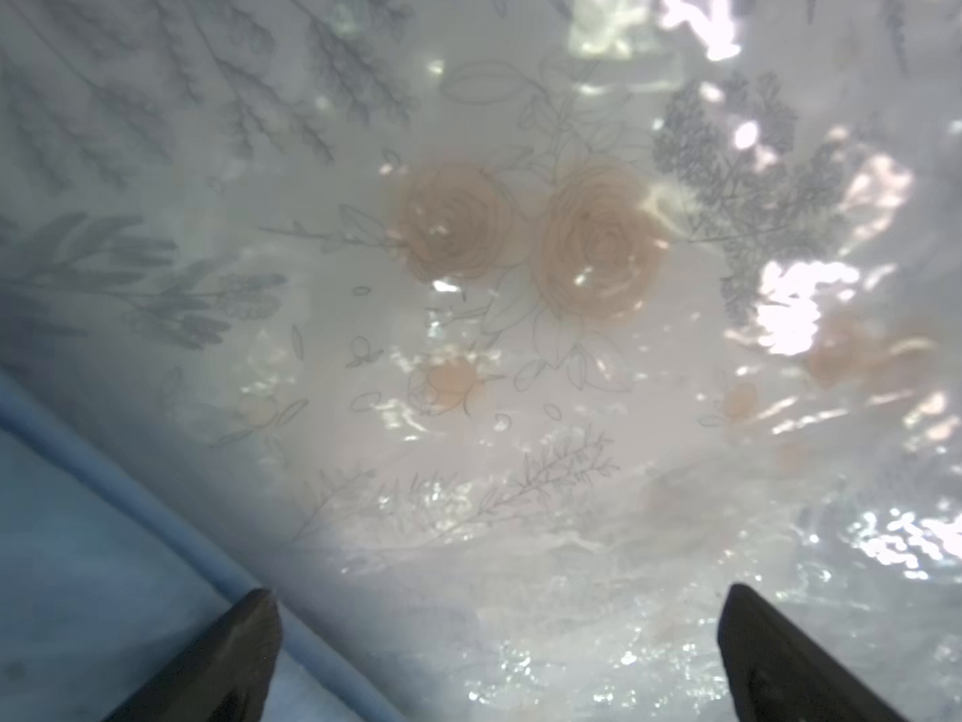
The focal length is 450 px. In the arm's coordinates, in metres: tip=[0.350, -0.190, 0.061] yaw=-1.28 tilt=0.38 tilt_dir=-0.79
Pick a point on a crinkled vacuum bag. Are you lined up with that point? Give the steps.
Crinkled vacuum bag: at (573, 288)
Spot straight below the gripper: (441, 490)
Gap right in the picture ~ 0.040 m
Gap up in the picture ~ 0.054 m
Picture right, in the arm's axes = (cos(yaw), sin(yaw)) = (cos(-1.28), sin(-1.28)) = (0.287, -0.958)
Picture up, in the arm's axes = (-sin(yaw), cos(yaw)) = (0.958, 0.287)
Move = gap right * picture right + gap up * picture up = 0.040 * (0.287, -0.958) + 0.054 * (0.958, 0.287) = (0.063, -0.023) m
New position = tip + move = (0.350, -0.190) + (0.063, -0.023) = (0.413, -0.213) m
Length of the move = sqrt(0.063**2 + (-0.023)**2) = 0.067 m
Lined up (within 0.02 m)? 0.067 >= 0.02, so no
